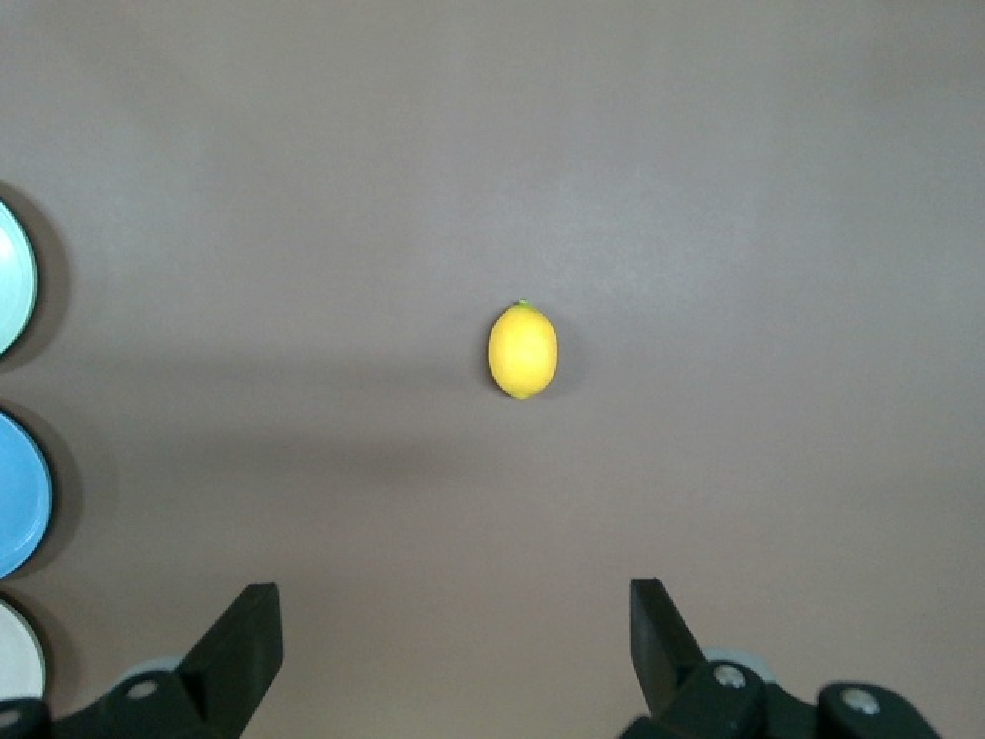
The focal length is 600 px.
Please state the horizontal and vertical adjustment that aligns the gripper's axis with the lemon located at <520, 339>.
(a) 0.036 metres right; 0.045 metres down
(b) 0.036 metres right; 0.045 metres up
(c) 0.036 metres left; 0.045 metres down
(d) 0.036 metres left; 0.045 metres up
b
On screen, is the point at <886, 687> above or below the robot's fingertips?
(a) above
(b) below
b
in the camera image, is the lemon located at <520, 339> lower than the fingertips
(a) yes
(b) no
b
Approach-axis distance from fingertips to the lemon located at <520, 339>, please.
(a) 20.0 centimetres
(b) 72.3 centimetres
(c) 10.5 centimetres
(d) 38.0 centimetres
d
